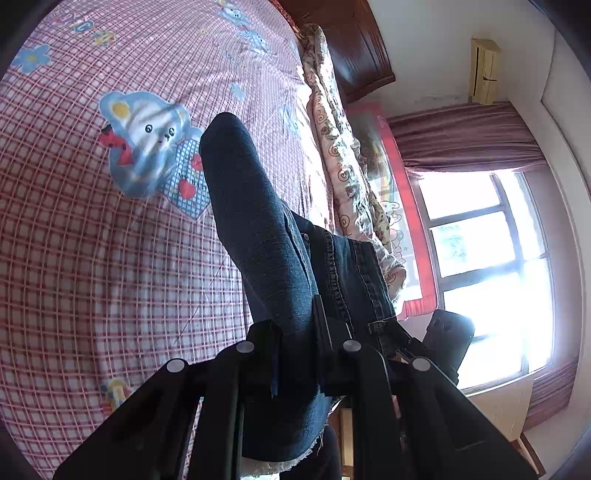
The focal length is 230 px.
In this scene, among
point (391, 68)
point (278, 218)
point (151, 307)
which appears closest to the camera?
point (278, 218)

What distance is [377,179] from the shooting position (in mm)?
1475

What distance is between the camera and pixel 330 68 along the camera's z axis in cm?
100.1

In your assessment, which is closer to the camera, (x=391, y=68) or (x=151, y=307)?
(x=151, y=307)

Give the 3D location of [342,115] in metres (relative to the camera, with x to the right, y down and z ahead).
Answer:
(0.264, -0.741, 1.100)

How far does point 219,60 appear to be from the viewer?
0.328 meters

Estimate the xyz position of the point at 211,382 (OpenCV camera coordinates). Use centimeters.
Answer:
(-2.7, 4.3, 6.0)

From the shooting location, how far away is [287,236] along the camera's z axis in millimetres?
114

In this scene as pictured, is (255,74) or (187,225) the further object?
(255,74)

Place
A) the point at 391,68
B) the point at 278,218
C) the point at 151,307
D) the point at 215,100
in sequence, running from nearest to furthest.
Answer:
the point at 278,218 → the point at 151,307 → the point at 215,100 → the point at 391,68

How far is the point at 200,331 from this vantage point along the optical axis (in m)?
0.221

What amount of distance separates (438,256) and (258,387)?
221.6cm

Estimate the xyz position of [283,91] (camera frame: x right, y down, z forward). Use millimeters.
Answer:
(-37, -515, 616)

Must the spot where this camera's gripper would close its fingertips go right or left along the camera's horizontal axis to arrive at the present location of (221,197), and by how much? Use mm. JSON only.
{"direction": "left", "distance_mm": 37}

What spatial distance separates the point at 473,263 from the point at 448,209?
0.560 meters

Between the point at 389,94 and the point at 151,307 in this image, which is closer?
the point at 151,307

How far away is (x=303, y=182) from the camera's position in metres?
0.591

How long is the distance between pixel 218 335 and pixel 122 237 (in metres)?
0.153

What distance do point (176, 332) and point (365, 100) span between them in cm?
216.3

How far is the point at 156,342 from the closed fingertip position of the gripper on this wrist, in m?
0.145

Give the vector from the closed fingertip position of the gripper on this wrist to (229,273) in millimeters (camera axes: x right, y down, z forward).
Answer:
(-85, -3, 154)

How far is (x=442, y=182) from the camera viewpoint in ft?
5.825

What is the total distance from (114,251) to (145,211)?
54mm

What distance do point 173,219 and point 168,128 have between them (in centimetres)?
11.9

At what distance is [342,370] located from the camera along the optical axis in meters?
0.072

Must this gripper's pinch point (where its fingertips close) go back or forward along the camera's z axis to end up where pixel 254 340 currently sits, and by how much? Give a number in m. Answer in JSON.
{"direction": "back", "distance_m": 0.042}

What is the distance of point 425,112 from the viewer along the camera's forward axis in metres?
1.824
